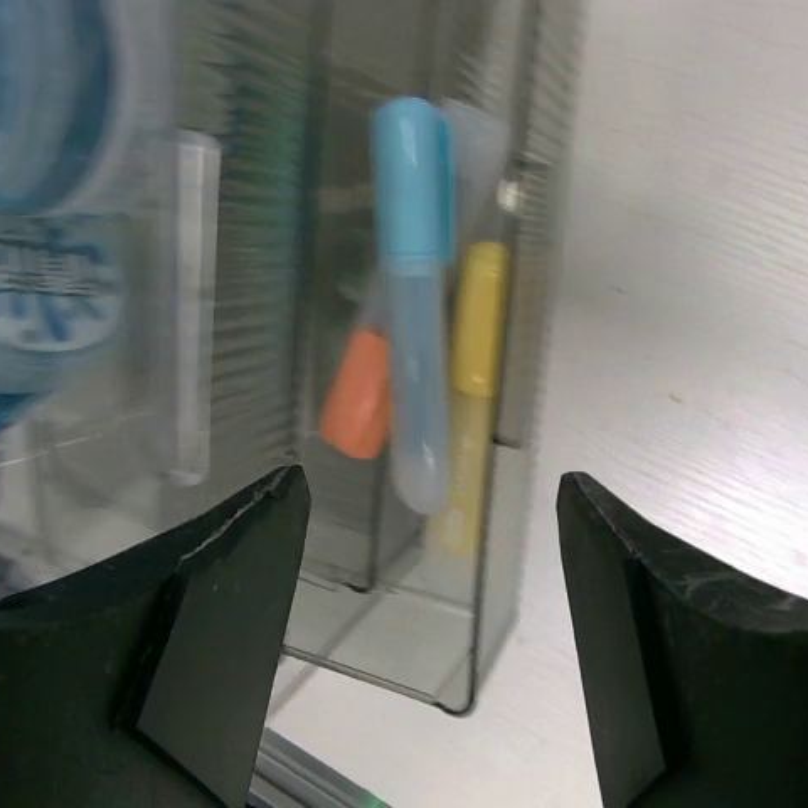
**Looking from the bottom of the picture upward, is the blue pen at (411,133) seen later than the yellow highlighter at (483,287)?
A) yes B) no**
A

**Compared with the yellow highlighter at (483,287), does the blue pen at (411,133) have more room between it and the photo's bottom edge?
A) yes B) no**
A

